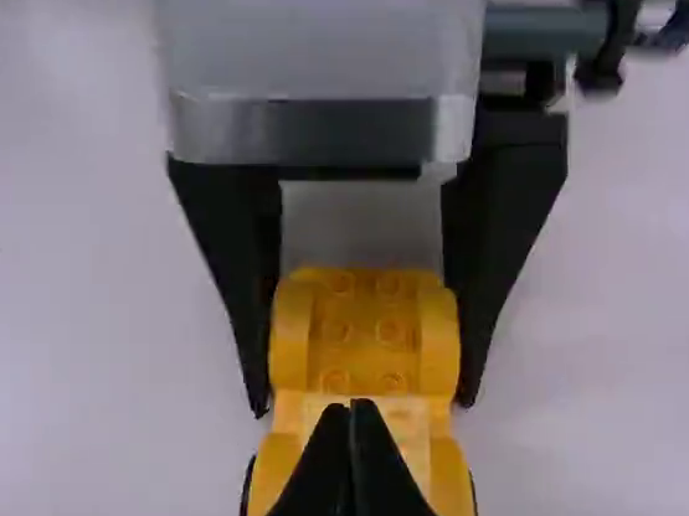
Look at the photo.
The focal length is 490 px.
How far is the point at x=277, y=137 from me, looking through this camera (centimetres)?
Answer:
The point at x=277, y=137 lies at roughly 9.4 cm from the camera.
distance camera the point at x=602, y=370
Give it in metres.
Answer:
The point at x=602, y=370 appears at a camera distance of 0.162 m.
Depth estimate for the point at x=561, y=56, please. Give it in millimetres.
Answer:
The point at x=561, y=56 is at a depth of 114 mm.
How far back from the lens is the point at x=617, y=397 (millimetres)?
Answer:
Relative to the camera, the point at x=617, y=397 sits at a depth of 158 mm.
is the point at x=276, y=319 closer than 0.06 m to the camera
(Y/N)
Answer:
N
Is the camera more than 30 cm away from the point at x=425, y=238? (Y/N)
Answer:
N
